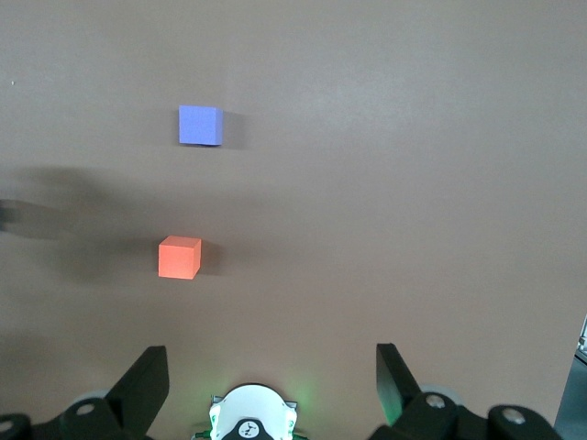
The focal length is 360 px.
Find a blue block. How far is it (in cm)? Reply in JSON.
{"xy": [200, 123], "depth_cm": 57.2}
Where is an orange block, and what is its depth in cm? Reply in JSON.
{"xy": [180, 252], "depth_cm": 62.6}
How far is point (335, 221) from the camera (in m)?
0.673
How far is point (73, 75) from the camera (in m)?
0.610
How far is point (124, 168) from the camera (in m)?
0.648
